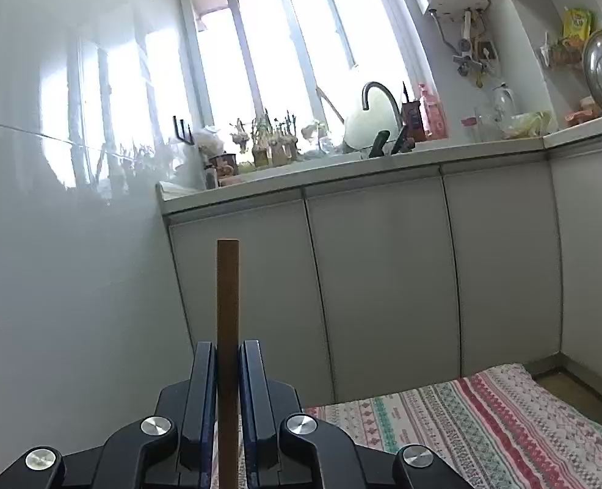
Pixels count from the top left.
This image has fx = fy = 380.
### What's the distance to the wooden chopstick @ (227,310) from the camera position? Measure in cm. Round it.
12cm

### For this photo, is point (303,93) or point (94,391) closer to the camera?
Point (94,391)

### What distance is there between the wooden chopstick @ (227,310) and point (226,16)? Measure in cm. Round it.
205cm

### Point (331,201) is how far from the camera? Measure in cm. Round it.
104cm

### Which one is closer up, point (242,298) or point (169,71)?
Point (242,298)

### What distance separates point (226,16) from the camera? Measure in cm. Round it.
172cm

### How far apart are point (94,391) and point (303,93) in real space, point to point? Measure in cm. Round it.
157cm

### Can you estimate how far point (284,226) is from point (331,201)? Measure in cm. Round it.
15cm

